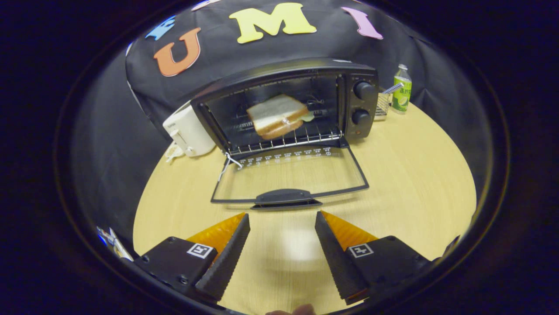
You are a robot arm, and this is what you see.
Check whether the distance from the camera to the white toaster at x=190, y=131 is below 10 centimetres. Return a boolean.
false
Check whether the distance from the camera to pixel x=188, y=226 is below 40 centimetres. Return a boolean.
true
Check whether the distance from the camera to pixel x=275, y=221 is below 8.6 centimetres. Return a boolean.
false
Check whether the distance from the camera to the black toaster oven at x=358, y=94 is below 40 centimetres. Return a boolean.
true
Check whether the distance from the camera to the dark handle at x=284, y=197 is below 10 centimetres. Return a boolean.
false
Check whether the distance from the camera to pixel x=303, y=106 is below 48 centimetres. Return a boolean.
true
